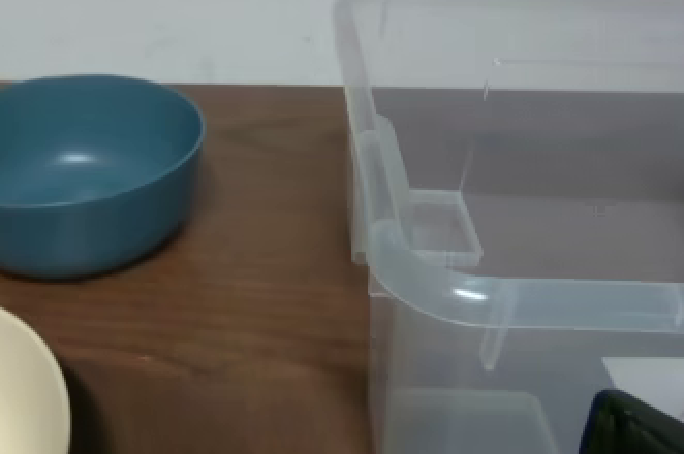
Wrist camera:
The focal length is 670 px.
When the blue bowl at (x=58, y=159) is dragged toward the photo's centre, which side of it leads, right or left?
right
Which image half, left or right, should the arm drop a lid in so it shares a side with the part of the container at (x=554, y=112)?
right
To centre the blue bowl at (x=58, y=159) in the next shot, should the wrist yaw right or left?
left
